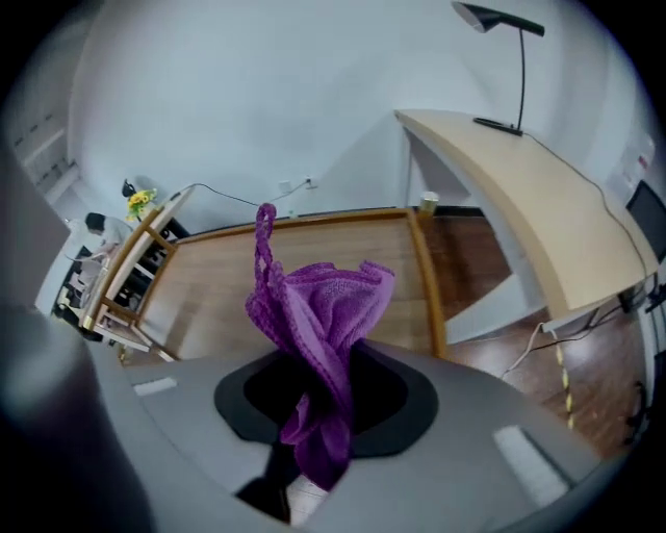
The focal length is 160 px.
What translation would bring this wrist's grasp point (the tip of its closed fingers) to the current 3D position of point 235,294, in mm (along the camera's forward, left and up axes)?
(119, 150, 1)

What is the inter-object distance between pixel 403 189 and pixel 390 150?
0.844ft

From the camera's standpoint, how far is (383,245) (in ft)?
0.712

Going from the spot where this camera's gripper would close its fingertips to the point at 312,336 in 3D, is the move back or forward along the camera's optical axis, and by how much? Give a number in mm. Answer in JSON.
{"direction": "back", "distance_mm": 27}

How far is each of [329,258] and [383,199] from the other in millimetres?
992

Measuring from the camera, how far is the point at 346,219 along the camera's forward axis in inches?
10.10

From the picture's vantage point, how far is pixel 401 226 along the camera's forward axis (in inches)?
9.00

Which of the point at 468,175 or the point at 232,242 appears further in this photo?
the point at 232,242

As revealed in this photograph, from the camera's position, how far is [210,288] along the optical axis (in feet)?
0.801

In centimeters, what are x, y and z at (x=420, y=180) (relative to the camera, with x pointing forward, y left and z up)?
(85.6, -55.8, 51.8)

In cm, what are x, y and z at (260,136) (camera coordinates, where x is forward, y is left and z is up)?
(75.8, 44.6, 76.8)

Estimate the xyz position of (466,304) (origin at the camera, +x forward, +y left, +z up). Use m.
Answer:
(0.694, -0.737, -0.236)

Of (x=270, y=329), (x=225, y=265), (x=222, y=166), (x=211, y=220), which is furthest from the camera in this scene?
(x=211, y=220)

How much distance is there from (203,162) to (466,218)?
2.094 m

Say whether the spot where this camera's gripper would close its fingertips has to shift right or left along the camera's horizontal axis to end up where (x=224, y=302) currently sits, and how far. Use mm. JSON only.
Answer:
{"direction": "left", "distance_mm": 171}

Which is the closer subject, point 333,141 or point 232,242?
point 232,242

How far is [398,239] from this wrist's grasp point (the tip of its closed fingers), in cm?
17.2

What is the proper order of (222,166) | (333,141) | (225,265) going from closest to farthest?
(225,265), (333,141), (222,166)

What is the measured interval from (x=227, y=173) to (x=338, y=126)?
0.881 meters

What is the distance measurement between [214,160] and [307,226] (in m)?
1.233

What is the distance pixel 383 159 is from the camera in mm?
810

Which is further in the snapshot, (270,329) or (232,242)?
(232,242)

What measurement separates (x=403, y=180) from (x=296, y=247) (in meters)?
0.900

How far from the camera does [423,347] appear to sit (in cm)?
13.5

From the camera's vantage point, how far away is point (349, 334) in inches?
3.51

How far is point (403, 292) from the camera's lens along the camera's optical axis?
0.173m

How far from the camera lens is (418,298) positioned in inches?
6.46
